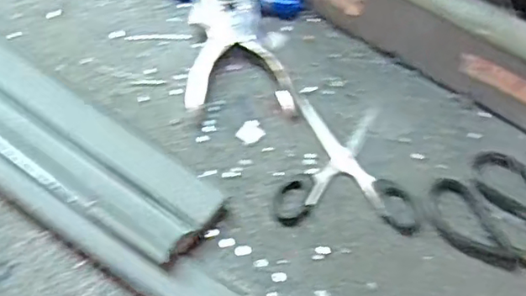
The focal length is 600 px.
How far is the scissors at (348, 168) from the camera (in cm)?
53.9
